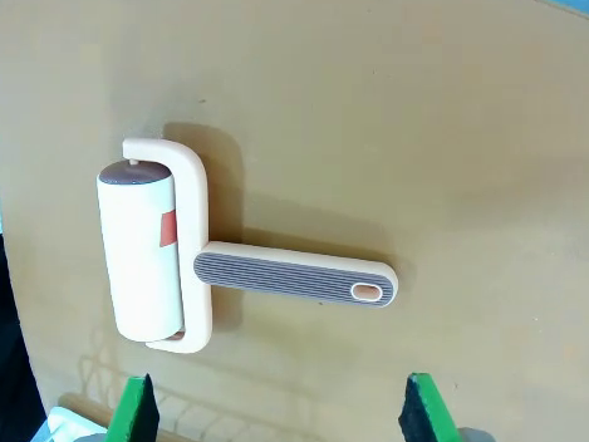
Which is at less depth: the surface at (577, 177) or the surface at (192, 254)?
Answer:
the surface at (577, 177)
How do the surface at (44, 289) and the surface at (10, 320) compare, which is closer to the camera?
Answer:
the surface at (44, 289)
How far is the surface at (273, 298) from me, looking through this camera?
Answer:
roughly 29.6 cm
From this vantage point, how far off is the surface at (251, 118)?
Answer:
roughly 25.1 cm
